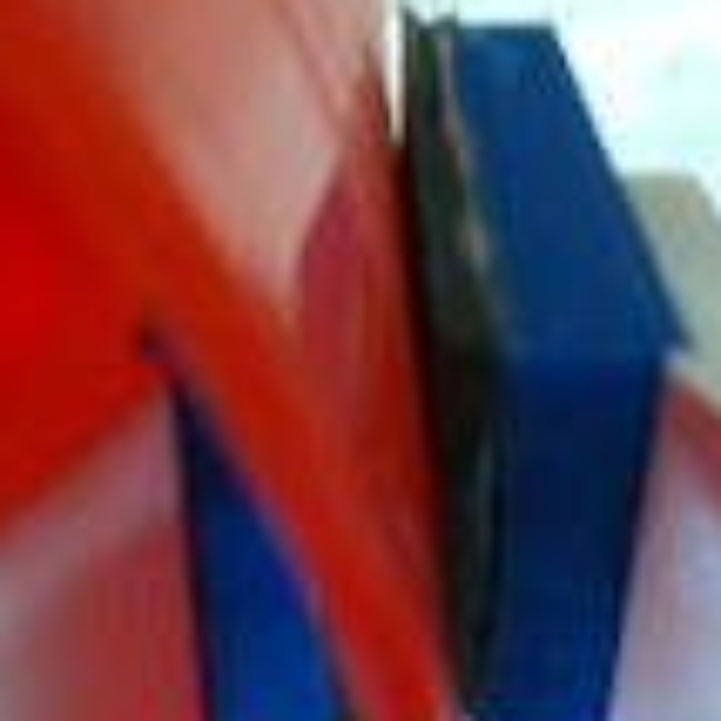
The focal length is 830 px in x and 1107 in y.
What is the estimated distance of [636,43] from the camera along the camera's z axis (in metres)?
0.38

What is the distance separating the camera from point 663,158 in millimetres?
392

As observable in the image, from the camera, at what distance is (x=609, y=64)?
382 millimetres

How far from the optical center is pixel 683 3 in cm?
36.6

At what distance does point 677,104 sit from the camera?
38.4 centimetres

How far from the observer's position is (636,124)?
1.284ft

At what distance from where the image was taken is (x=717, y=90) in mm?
377

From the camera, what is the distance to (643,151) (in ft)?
1.29
